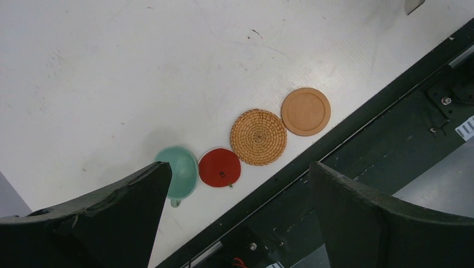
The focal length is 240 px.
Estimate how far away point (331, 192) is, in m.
0.11
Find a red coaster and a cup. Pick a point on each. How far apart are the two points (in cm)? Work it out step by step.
Red coaster: at (219, 162), depth ≈ 47.7 cm
Cup: at (173, 154), depth ≈ 45.6 cm
Gap in the image plane ≈ 8.7 cm
Depth gap = 47.7 - 45.6 = 2.1 cm
Straight-line distance = √(gap in the image plane² + depth gap²) = √(8.7² + 2.1²) = 8.9 cm
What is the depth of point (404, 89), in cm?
44.2
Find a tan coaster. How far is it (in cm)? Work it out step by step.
Position in the image: (259, 131)
Edge pixels: (238, 117), (278, 157)
Size in the image = √((278 - 238)² + (157 - 117)²) = 57 px
True size ≈ 10.6 cm
Distance from the camera = focal length · true size / size in the image = 240 · 10.6 / 57 = 44.6 cm
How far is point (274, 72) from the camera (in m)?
0.46
